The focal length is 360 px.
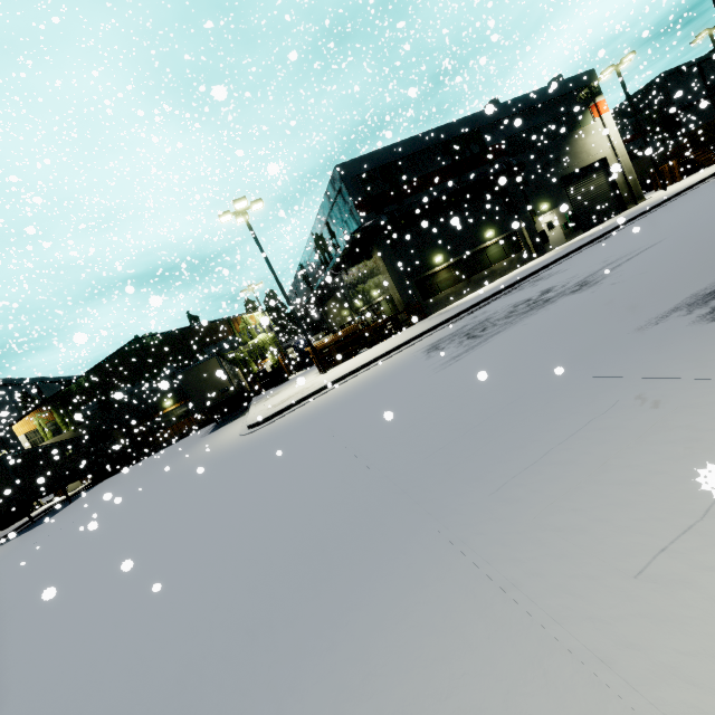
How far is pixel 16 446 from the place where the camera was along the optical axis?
44.1m

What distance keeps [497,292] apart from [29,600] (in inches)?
746

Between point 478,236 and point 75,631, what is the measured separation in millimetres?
26386

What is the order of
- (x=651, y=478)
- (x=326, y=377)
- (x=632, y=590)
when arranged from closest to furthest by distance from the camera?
(x=632, y=590) → (x=651, y=478) → (x=326, y=377)

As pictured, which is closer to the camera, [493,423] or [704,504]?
[704,504]

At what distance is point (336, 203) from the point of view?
2519 cm

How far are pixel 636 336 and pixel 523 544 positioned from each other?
13.9ft

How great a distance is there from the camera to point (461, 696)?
6.39 feet

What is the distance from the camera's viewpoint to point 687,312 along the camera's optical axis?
5.25 m

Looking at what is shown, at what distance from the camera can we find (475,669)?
80.4 inches

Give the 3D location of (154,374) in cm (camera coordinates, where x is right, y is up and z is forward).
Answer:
(-1973, -168, 3478)

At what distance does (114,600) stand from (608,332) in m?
8.88

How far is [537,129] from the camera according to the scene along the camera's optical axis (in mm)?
26594

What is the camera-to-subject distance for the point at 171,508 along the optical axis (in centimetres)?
895

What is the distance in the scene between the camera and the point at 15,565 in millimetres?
11766

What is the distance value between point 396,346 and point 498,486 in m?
12.7

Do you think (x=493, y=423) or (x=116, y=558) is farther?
(x=116, y=558)

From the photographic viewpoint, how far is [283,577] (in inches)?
150

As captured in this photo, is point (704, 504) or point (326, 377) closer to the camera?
point (704, 504)

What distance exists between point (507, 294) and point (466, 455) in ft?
46.6

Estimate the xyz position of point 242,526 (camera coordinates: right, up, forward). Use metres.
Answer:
(-1.80, -2.67, 5.63)

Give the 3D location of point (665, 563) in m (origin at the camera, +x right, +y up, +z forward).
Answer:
(1.79, -1.20, 2.08)

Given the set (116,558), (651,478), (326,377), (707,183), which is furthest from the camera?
(707,183)
